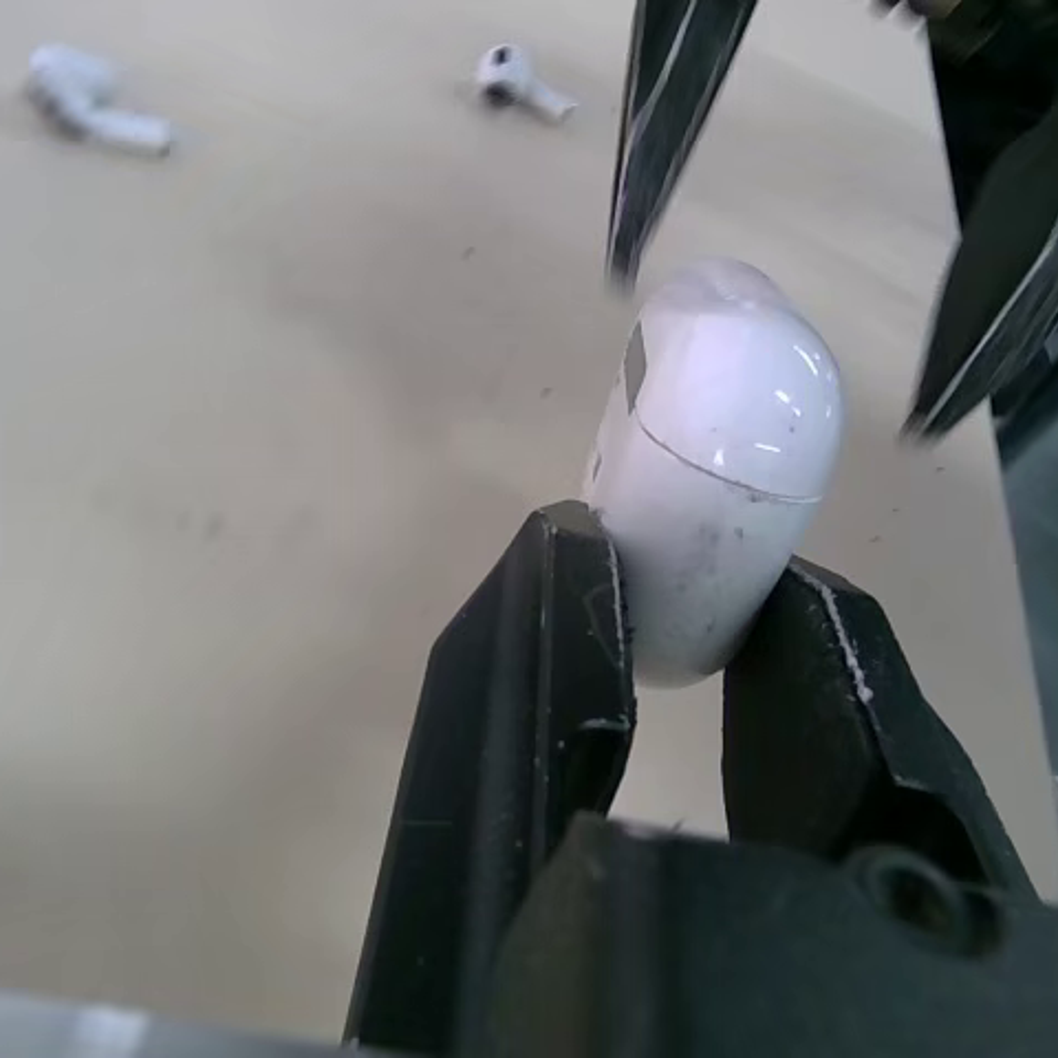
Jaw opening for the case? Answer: About 0.9 inches
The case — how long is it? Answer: About 1.6 inches
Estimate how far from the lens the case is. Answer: About 3.0 inches
